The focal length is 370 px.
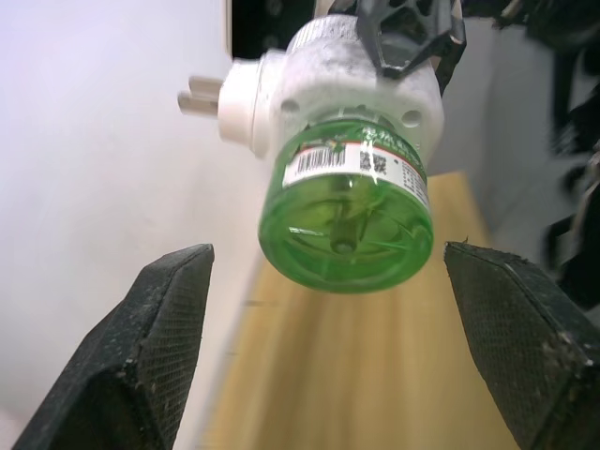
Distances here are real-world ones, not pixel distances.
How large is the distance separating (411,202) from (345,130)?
0.085ft

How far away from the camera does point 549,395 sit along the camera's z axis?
6.1 cm

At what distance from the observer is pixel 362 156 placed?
3.64 inches

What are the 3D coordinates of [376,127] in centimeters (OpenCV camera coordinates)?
(2.1, -2.6, 10.1)

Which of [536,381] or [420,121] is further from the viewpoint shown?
[420,121]

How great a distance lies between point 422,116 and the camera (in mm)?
111

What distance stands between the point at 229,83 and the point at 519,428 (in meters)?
0.12

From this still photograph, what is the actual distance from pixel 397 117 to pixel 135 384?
0.10m

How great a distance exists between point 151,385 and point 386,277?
7.2 centimetres

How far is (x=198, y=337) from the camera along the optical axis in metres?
0.09

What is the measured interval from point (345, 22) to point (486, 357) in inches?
4.17

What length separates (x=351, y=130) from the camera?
99 millimetres

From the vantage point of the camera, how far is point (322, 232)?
104mm

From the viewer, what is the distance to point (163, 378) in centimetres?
6.6

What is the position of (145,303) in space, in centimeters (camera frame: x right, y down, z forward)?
(-2.8, 1.4, 6.6)

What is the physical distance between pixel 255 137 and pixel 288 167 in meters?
0.03

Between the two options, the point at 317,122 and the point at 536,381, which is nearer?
the point at 536,381

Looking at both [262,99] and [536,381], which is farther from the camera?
[262,99]

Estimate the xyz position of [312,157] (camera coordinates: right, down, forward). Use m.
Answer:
(0.003, -0.017, 0.096)

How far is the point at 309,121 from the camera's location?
4.49 inches

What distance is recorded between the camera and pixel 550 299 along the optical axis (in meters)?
0.07
